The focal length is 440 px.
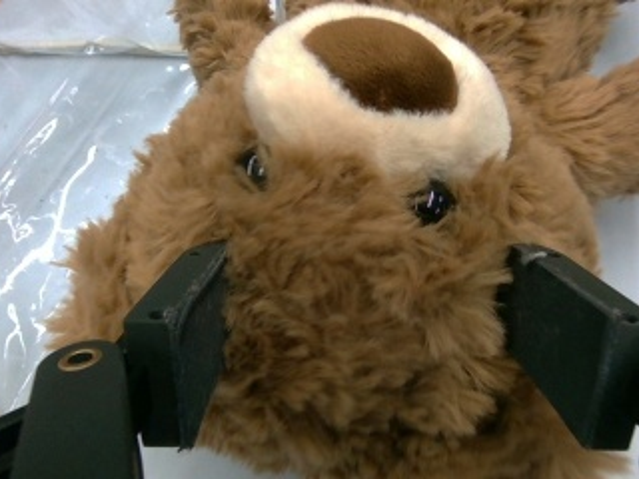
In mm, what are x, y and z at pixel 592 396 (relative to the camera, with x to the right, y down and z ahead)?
(45, 26, 69)

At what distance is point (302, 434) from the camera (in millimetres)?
90

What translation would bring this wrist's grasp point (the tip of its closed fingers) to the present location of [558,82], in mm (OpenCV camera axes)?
(78, -67, 48)

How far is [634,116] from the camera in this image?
140mm

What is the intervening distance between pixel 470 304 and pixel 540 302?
13mm

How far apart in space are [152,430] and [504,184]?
85mm

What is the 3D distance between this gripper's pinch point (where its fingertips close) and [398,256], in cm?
2.7

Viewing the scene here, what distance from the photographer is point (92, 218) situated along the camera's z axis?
234 millimetres

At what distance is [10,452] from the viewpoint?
0.06m

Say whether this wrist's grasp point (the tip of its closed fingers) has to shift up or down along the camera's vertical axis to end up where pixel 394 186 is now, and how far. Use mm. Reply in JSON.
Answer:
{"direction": "up", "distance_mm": 19}

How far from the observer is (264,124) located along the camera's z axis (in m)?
0.10

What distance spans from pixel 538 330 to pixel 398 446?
0.04 meters

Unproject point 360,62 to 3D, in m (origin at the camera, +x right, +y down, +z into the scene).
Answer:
(0.009, -0.039, 0.095)

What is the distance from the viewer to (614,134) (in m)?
0.14

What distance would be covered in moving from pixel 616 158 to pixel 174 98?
0.24m

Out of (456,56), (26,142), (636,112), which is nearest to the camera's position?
(456,56)

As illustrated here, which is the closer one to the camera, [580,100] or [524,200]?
[524,200]

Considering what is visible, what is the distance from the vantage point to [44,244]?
9.04 inches

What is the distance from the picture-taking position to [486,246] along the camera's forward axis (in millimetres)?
91

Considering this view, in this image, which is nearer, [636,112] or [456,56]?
[456,56]

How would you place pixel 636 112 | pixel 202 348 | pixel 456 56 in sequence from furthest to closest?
1. pixel 636 112
2. pixel 456 56
3. pixel 202 348

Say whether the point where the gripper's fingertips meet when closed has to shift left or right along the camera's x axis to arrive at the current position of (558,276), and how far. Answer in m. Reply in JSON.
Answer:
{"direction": "right", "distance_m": 0.032}

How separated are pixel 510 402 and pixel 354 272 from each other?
44 millimetres

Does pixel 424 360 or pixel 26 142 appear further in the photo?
pixel 26 142

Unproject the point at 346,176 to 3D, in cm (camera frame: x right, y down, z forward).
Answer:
(0.6, -1.3, 9.1)

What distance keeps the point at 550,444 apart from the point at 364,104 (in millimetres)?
82

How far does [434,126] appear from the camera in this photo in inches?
3.60
